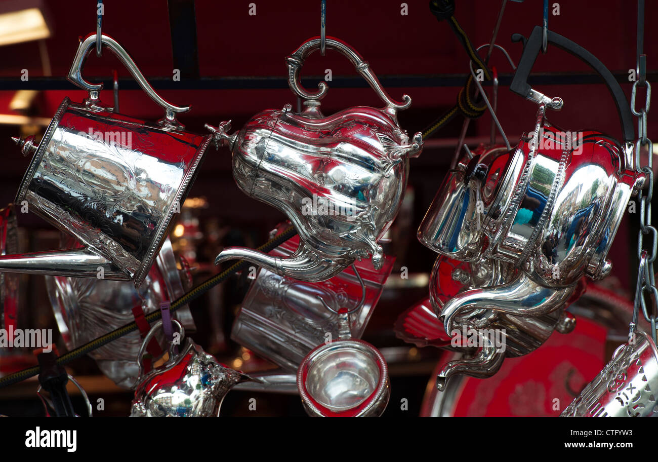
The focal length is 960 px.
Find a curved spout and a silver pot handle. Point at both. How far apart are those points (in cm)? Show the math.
Curved spout: pixel (508, 300), depth ≈ 76.8 cm
Silver pot handle: pixel (131, 68), depth ≈ 78.1 cm
Offset in the image plane ≈ 35.8 cm
Depth offset = 78.1 - 76.8 = 1.3 cm
Distance = √(offset in the image plane² + depth offset²) = √(35.8² + 1.3²) = 35.8 cm
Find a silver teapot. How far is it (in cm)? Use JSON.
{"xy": [531, 217], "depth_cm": 74.0}
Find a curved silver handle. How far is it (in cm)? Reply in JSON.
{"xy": [322, 87], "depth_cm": 78.9}
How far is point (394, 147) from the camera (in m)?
0.752
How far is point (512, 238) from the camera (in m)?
0.749
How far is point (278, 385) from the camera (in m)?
0.904
